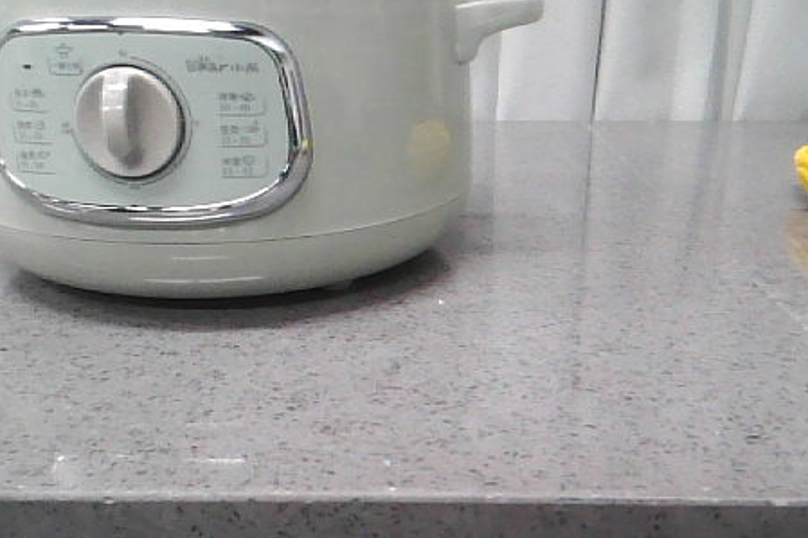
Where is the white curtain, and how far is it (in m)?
(628, 27), 0.801 m
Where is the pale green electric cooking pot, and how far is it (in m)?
(139, 121), 0.316 m
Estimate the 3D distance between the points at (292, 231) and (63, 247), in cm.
9.1
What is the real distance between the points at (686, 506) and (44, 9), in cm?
27.9
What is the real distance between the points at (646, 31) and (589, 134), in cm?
10.2
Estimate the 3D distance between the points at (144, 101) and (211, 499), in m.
0.15
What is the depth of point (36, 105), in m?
0.33
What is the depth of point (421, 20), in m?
0.36
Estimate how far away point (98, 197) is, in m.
0.33
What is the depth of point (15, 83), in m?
0.33
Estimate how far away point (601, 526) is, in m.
0.25
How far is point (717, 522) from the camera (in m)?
0.25
